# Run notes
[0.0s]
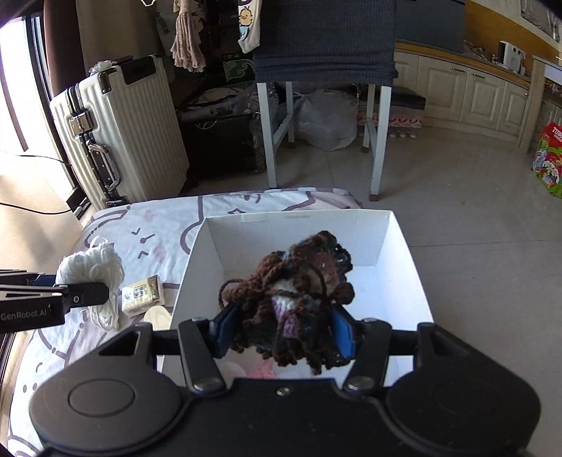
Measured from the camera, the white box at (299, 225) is 35.9 centimeters away.
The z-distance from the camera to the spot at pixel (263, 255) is 39.9 centimeters.
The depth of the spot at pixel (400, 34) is 92.8 centimeters.
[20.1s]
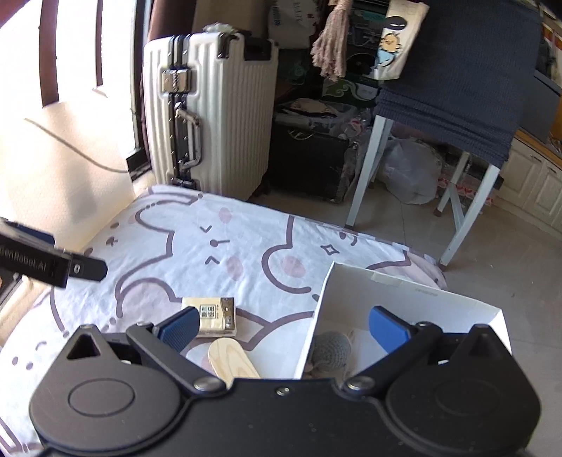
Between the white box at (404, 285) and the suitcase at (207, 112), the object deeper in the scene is the suitcase.
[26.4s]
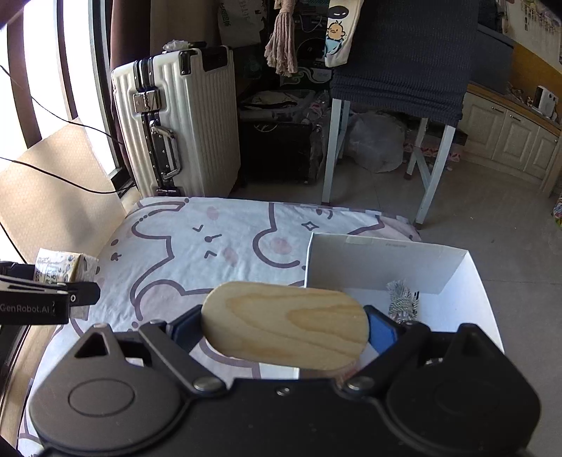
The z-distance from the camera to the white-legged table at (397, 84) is 53.3 centimeters.
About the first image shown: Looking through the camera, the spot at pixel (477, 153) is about 106.1 centimeters away.
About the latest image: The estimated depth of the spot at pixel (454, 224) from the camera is 83.7 centimeters.
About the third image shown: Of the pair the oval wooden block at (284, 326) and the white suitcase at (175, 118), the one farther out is the white suitcase.
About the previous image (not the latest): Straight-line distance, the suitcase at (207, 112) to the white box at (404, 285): 47.8 centimeters.
